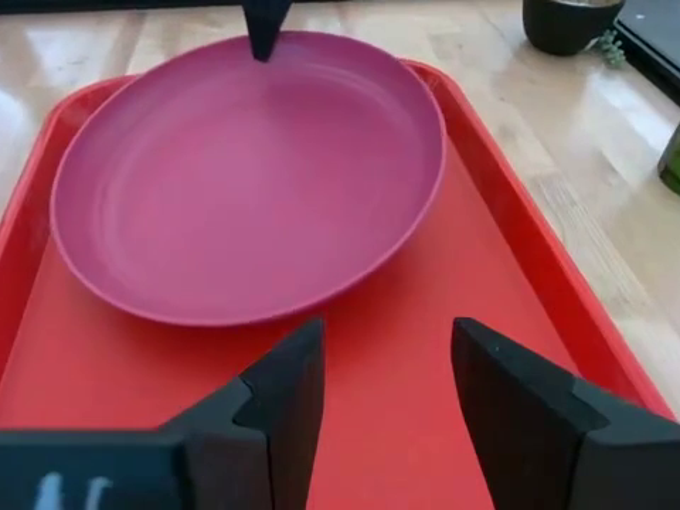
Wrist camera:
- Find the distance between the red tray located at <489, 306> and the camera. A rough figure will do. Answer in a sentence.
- Relative to the camera, the red tray located at <489, 306> sits at a depth of 281 mm.
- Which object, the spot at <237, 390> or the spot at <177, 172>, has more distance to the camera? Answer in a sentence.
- Ranking the spot at <237, 390> and the spot at <177, 172> by depth, the farther comes out as the spot at <177, 172>.
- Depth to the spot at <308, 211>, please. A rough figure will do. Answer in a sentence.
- The depth of the spot at <308, 211> is 311 mm.
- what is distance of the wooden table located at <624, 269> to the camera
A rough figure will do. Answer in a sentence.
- The image puts the wooden table located at <624, 269> at a depth of 306 mm.
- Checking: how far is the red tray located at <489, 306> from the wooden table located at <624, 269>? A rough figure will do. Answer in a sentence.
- The segment joining the red tray located at <489, 306> and the wooden table located at <624, 269> has a length of 104 mm.
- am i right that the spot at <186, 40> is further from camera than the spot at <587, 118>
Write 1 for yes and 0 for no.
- 1
